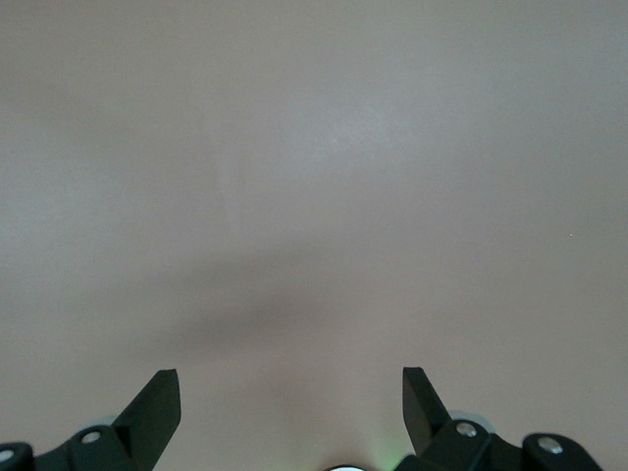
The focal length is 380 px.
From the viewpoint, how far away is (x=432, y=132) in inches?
24.71

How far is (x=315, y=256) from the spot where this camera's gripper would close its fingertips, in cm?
49.5

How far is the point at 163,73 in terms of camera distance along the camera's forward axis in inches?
24.03

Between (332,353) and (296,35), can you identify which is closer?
(296,35)

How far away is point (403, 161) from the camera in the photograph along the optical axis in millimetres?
635

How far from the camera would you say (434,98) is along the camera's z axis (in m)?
0.619

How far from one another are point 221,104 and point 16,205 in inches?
15.39

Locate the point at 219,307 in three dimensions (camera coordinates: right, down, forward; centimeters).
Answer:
(-17.1, 12.4, 66.9)

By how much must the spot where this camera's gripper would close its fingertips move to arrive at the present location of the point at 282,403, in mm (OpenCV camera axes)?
(-53, 248, 534)

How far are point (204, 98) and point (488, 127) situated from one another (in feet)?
1.540

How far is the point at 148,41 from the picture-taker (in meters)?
0.603

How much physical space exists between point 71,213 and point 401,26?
0.630 meters

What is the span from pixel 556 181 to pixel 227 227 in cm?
56.7

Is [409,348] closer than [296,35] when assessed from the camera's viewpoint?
No

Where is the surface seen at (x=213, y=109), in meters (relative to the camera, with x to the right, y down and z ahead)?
(-0.169, -0.209, 0.619)

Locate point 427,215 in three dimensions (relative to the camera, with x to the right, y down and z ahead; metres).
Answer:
(0.189, -0.037, 0.648)

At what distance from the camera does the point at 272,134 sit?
0.627 meters

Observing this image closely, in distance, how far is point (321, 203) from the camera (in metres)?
0.644

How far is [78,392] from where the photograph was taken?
0.689 metres

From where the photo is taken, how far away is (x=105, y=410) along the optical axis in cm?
69.5

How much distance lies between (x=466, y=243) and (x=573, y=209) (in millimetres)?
192

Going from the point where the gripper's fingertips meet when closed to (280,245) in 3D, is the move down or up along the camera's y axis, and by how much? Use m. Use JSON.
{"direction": "up", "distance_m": 0.045}

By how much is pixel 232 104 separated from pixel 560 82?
54.0 cm

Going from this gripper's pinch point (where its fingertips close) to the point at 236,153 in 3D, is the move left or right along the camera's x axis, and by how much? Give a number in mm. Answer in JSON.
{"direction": "left", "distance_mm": 121}

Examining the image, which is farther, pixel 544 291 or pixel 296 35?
pixel 544 291
